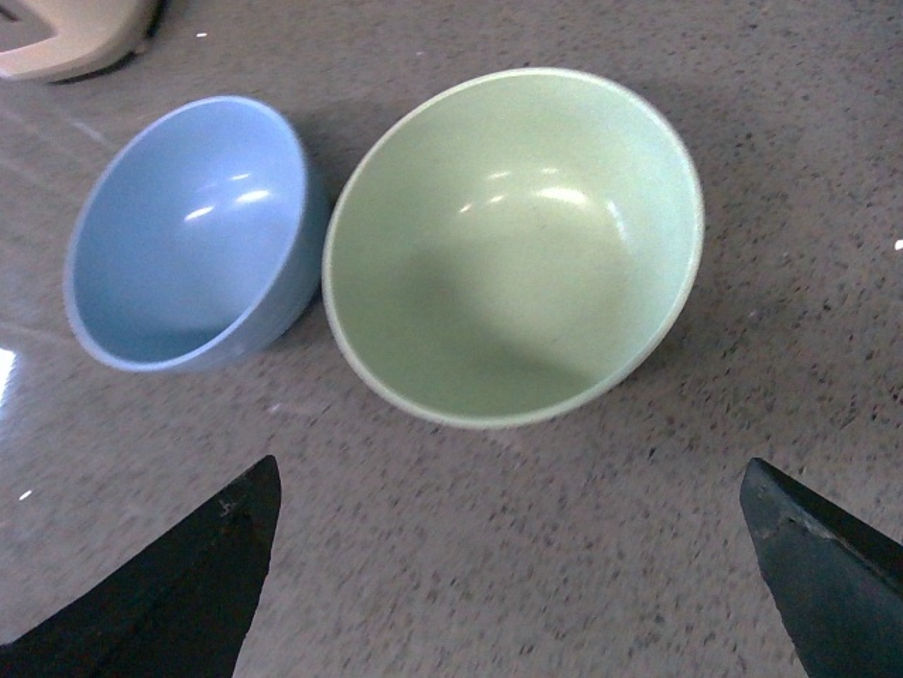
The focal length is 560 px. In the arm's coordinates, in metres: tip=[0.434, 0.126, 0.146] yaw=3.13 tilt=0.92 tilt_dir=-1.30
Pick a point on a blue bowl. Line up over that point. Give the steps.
Blue bowl: pixel (192, 262)
Where the gripper would land: (585, 512)
Error right in the image ≈ -0.193 m
Error up in the image ≈ 0.127 m
Image right, in the arm's axes = (cos(yaw), sin(yaw)) = (cos(3.13), sin(3.13)) = (-1.000, 0.012)
Image up, in the arm's axes = (-sin(yaw), cos(yaw)) = (-0.012, -1.000)
Move = error right · image right + error up · image up = -0.193 · (-1.000, 0.012) + 0.127 · (-0.012, -1.000) = (0.191, -0.129) m
Target = tip + move = (0.434, 0.126) + (0.191, -0.129) = (0.625, -0.003) m
Length of the move = √(0.191² + (-0.129)²) = 0.230 m
Already lined up (within 0.02 m)? 0.230 ≥ 0.02, so no
